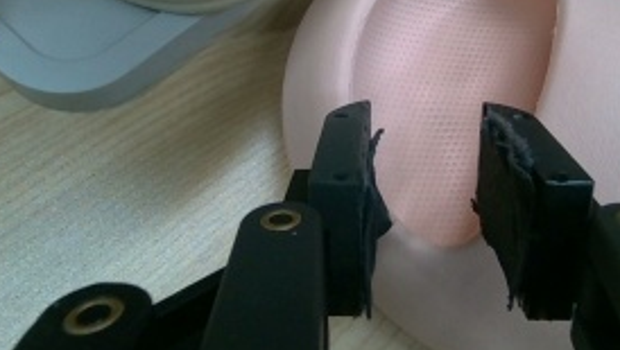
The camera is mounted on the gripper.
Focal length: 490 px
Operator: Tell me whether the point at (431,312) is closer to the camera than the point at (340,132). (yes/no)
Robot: No
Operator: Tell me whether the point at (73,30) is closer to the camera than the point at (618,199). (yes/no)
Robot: No
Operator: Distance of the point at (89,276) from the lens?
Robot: About 13.5 centimetres.
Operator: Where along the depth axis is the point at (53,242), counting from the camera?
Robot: Estimated at 13.6 centimetres.
